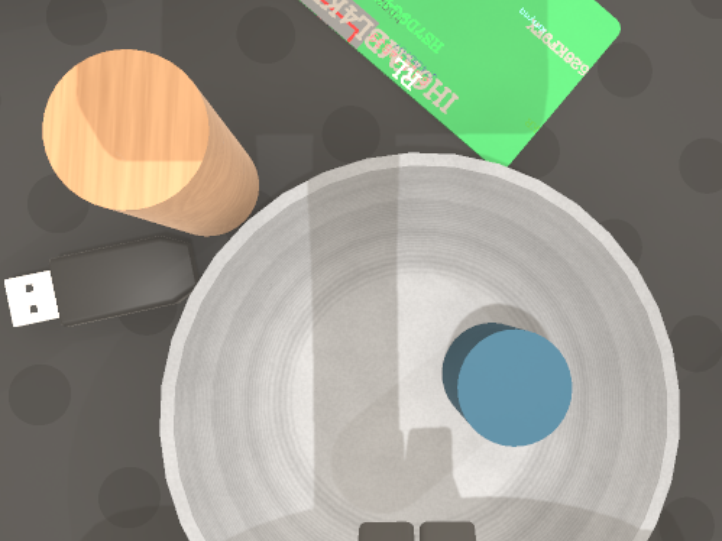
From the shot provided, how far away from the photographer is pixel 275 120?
0.644 feet

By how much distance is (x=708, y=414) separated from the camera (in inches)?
7.80

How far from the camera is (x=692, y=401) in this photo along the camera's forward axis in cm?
19.8

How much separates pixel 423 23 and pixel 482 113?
29mm

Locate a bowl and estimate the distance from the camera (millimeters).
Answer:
(363, 402), 192 millimeters

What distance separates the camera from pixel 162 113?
12.3 centimetres

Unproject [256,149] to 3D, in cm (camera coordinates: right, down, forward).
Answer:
(-2.8, -3.2, 19.6)

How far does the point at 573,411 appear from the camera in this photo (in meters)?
0.189

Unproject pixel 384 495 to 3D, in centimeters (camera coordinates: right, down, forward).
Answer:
(0.6, 5.8, 19.2)

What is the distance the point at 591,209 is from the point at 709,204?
34 millimetres

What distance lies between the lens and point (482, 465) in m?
0.192

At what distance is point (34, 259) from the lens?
194 mm

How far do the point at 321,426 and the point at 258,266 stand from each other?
0.046 metres

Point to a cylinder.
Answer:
(507, 384)

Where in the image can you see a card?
(447, 10)

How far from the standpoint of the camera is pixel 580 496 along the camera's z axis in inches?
7.24
